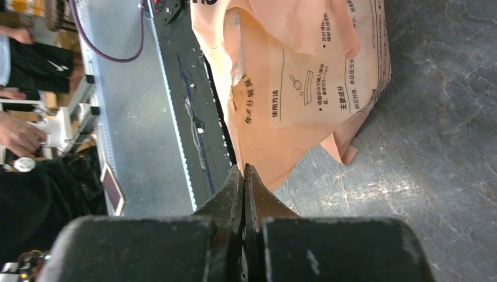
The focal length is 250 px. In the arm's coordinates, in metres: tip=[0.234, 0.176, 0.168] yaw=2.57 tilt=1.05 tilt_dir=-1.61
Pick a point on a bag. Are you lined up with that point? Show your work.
Bag: at (295, 52)
Where the gripper would land if it went straight down: (342, 153)
Offset right in the image ≈ 0.021 m (measured parallel to the ground, though from here the point appears left of the landing spot)
Offset up in the image ≈ 0.071 m
Image right, in the arm's axes = (cos(yaw), sin(yaw)) = (cos(2.57), sin(2.57)) = (-0.841, 0.541)
Image up, in the arm's axes = (-sin(yaw), cos(yaw)) = (-0.541, -0.841)
Move = offset right × image right + offset up × image up = 0.021 × (-0.841, 0.541) + 0.071 × (-0.541, -0.841) = (-0.056, -0.048) m
New position = tip + move = (0.234, 0.176) + (-0.056, -0.048) = (0.178, 0.128) m
Distance to move = √((-0.056)² + (-0.048)²) = 0.074 m
Lined up (within 0.02 m)? 0.074 ≥ 0.02, so no
